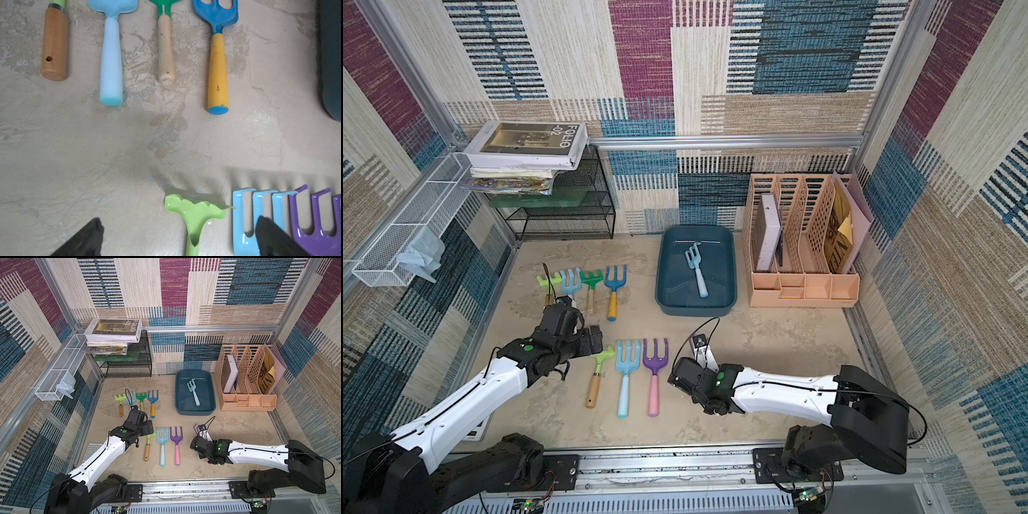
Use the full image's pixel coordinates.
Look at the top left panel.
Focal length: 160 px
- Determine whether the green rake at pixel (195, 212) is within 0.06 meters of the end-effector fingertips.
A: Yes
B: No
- B
